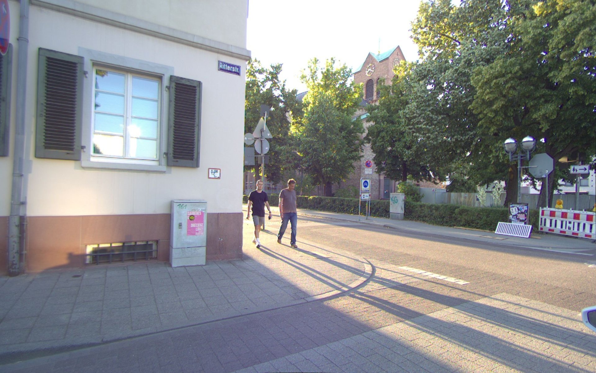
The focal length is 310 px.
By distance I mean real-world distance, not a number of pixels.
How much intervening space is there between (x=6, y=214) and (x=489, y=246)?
1067 centimetres

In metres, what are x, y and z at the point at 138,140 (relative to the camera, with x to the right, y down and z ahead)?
(-3.19, -0.91, 6.03)

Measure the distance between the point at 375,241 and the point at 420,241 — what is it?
4.51 feet

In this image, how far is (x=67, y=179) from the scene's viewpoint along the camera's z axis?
4954 millimetres

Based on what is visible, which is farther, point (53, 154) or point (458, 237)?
point (458, 237)

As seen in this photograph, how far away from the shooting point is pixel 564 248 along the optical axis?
9009 millimetres

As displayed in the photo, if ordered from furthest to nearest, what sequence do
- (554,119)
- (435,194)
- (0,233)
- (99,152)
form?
(435,194)
(554,119)
(99,152)
(0,233)

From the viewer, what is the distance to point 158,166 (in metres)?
5.61

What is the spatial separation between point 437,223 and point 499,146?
4.90 metres

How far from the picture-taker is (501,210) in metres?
13.1

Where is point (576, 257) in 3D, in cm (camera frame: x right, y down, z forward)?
(675, 160, 746)

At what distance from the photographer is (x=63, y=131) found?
4.84 m

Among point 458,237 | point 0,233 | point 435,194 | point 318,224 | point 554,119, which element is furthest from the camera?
point 435,194

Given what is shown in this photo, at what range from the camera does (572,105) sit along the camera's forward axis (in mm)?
13207

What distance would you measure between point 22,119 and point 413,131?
1670 centimetres

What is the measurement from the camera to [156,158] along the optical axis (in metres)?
5.80

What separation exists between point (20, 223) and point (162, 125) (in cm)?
258

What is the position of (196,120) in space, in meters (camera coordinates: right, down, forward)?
(-1.98, -1.25, 5.84)

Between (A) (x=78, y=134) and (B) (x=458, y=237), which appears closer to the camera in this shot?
(A) (x=78, y=134)

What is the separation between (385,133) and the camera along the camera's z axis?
127 ft

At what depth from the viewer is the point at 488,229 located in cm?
1307

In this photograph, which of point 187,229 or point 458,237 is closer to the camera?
point 187,229

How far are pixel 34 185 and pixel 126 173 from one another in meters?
1.26
